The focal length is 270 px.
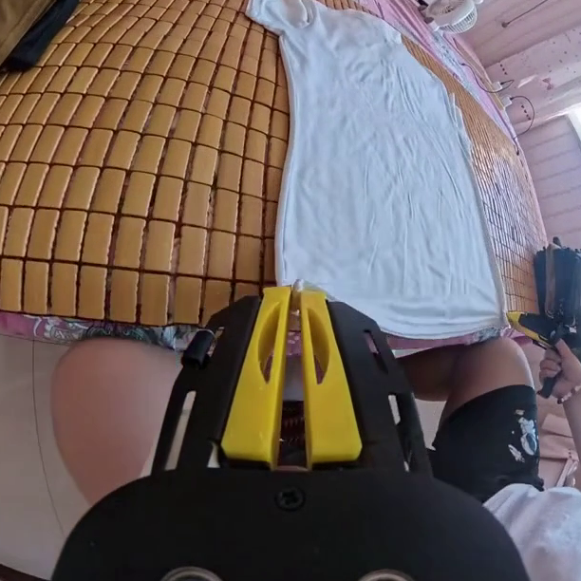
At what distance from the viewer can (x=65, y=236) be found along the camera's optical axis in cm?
15.4

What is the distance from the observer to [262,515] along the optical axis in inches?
1.68

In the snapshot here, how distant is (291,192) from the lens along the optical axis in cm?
24.9

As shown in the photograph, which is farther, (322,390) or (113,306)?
(113,306)

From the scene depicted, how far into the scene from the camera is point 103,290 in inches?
6.63

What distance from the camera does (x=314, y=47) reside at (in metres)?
0.305

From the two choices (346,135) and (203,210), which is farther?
(346,135)

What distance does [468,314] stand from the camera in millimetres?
375

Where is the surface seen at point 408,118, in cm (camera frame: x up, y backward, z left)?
(30.8, -38.9, -20.9)

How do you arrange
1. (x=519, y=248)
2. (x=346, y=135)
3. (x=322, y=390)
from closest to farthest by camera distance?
1. (x=322, y=390)
2. (x=346, y=135)
3. (x=519, y=248)

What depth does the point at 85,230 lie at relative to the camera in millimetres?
163

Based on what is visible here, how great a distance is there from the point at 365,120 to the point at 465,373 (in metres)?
0.477

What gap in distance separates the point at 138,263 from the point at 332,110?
0.957 ft

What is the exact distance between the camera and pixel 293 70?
27.4 centimetres

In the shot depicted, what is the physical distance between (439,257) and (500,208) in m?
0.417

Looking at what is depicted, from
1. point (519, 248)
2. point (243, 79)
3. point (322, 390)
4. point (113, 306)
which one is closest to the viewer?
point (322, 390)

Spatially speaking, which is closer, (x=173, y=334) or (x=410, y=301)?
(x=173, y=334)

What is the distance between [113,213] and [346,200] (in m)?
0.226

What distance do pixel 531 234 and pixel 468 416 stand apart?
75.2cm

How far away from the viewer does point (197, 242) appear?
201 mm

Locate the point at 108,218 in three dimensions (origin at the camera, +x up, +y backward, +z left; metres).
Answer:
(0.053, -0.170, 0.137)

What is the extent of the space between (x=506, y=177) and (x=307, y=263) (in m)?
0.865

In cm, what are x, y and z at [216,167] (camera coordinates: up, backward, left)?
(10.9, -21.8, 6.6)
